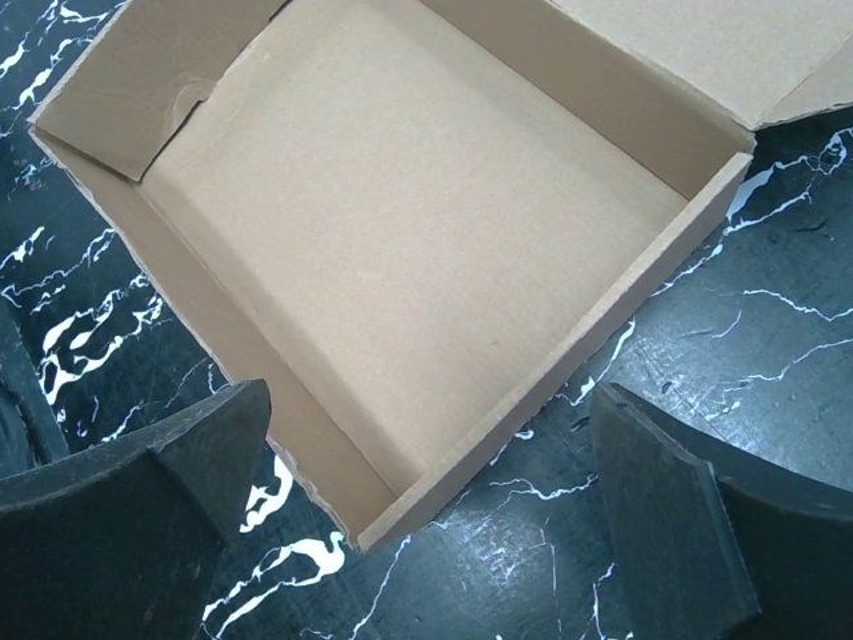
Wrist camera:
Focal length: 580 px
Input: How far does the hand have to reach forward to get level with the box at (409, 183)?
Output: 150mm
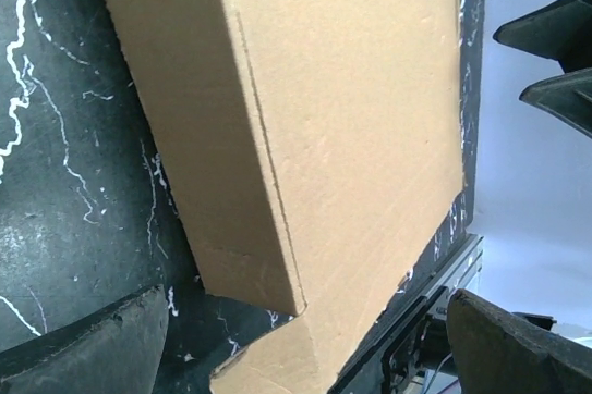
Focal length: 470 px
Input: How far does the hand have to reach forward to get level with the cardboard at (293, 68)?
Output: 93mm
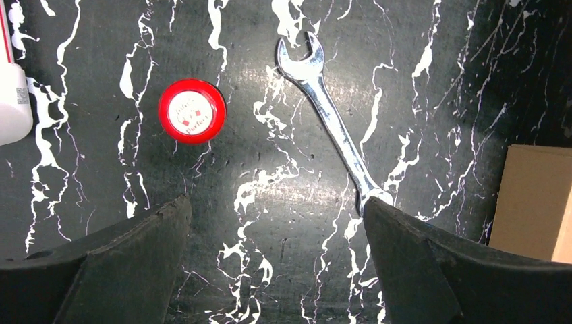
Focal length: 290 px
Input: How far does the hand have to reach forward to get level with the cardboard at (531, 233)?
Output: 40mm
